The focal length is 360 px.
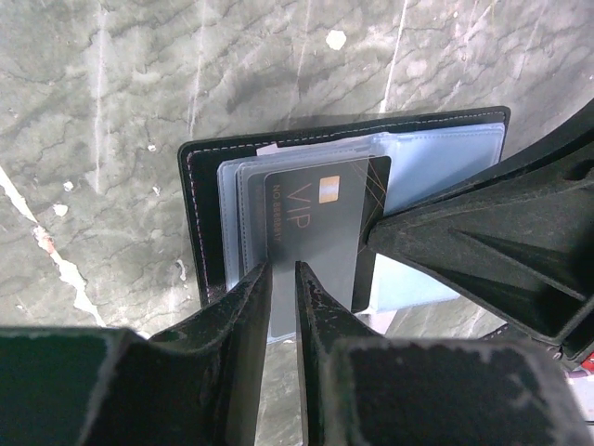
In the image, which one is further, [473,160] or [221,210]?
[473,160]

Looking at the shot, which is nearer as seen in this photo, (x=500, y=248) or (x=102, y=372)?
(x=102, y=372)

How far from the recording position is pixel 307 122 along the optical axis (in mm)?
141

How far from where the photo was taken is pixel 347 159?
14.1 cm

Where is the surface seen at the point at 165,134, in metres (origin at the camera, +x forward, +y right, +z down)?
(0.122, -0.044, -0.031)

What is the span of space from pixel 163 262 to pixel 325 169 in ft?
0.237

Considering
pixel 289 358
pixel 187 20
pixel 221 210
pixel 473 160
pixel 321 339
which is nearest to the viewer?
pixel 321 339

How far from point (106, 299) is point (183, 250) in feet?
0.113

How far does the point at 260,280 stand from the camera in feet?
0.399

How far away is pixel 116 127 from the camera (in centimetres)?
11.5

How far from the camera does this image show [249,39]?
120 millimetres

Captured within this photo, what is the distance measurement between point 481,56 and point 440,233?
8.4 centimetres

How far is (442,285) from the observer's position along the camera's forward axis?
19.8 cm

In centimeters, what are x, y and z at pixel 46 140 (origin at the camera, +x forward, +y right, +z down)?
(10.9, -7.6, -2.6)

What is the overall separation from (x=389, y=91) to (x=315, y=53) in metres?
0.037

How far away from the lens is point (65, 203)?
118 millimetres

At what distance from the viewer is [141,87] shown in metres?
0.113

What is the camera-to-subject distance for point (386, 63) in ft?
0.471

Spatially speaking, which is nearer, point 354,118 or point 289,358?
point 354,118

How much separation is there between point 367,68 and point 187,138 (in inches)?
2.90

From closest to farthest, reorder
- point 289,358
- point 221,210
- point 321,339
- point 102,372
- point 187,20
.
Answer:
point 102,372
point 321,339
point 187,20
point 221,210
point 289,358

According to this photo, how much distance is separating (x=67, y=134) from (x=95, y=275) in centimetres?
5.2

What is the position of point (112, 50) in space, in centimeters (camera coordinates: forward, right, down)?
(10.6, -5.4, -5.1)
